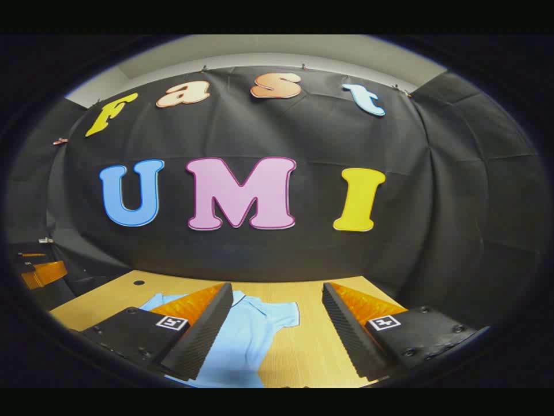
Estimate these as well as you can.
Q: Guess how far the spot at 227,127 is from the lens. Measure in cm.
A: 60.2 centimetres
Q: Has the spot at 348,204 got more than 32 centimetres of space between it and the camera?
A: Yes
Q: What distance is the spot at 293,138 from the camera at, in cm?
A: 62.9 centimetres
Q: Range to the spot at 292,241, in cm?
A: 67.2 centimetres
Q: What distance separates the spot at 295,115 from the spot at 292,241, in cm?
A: 52.1 centimetres
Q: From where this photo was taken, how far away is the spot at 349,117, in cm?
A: 64.0 centimetres
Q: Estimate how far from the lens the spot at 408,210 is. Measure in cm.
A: 70.5 centimetres
